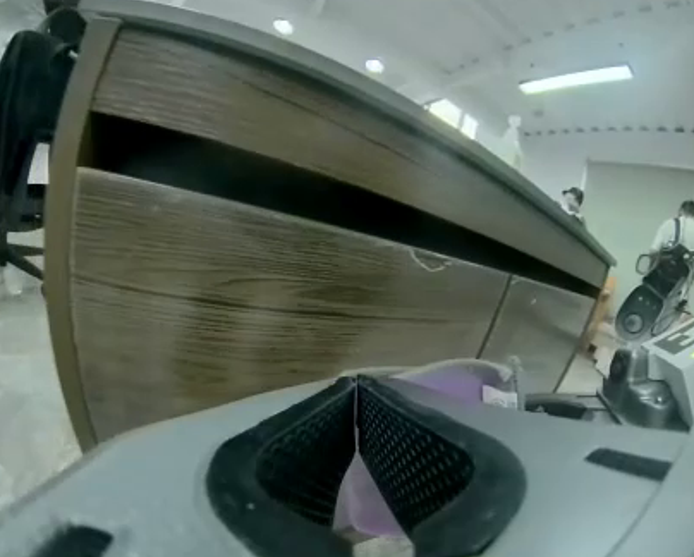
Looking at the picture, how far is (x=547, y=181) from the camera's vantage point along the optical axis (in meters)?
3.196

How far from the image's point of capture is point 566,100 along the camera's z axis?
2.164 metres

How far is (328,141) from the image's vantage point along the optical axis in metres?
0.138

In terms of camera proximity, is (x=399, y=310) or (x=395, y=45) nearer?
(x=399, y=310)

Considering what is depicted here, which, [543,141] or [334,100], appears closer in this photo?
[334,100]

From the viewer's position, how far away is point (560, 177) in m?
3.006

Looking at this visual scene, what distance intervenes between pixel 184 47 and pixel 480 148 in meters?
0.206

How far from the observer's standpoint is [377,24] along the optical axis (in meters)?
2.116

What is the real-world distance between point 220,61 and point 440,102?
436.2 cm

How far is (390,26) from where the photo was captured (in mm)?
2095

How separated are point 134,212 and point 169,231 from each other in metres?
0.021

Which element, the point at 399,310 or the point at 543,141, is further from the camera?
the point at 543,141

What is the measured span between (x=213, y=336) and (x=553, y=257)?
0.369m

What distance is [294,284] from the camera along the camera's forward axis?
0.162 meters

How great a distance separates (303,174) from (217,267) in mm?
73

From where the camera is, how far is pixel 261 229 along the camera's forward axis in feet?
0.469

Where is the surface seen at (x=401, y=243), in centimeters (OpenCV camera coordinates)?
(4.1, -2.6, 19.1)

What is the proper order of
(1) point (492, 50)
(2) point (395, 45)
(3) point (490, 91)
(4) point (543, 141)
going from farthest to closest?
(4) point (543, 141)
(3) point (490, 91)
(2) point (395, 45)
(1) point (492, 50)

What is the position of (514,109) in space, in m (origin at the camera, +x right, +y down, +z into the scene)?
(2.415, -2.368, 2.868)

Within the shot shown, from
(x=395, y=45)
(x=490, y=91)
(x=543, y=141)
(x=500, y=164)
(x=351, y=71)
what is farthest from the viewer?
(x=543, y=141)

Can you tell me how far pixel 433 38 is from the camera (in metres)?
2.095

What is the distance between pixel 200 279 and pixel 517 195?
27.0 cm

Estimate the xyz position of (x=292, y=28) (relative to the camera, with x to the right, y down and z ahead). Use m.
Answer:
(-0.602, -2.679, 2.046)
